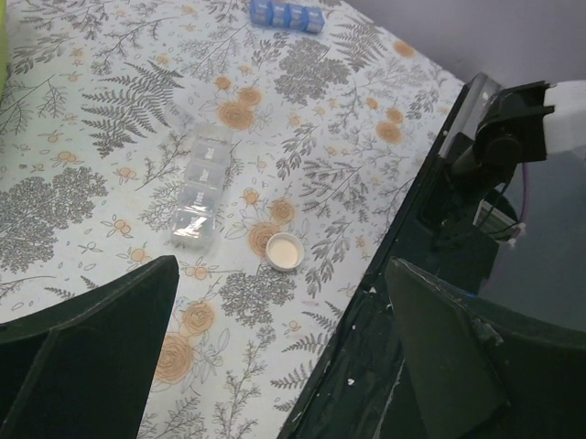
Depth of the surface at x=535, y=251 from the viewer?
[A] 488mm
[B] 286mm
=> A
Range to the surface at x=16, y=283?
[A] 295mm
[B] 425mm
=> A
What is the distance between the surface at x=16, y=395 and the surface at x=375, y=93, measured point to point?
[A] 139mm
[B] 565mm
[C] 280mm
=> B
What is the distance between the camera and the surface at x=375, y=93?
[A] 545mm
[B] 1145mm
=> A
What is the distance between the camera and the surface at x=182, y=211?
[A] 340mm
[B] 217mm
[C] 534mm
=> A
